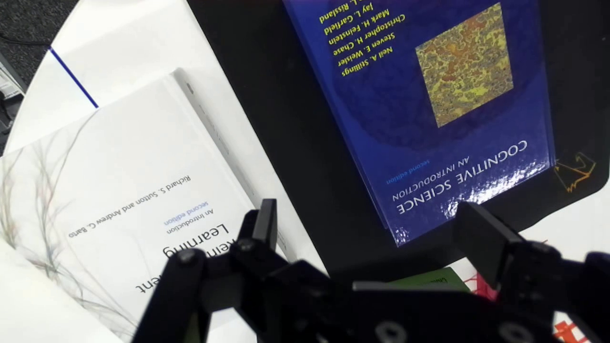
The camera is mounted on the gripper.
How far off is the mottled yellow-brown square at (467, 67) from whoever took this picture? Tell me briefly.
268 mm, roughly.
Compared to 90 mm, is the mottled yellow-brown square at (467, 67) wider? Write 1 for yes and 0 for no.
0
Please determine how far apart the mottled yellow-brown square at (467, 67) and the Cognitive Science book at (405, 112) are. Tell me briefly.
The distance is about 61 mm.
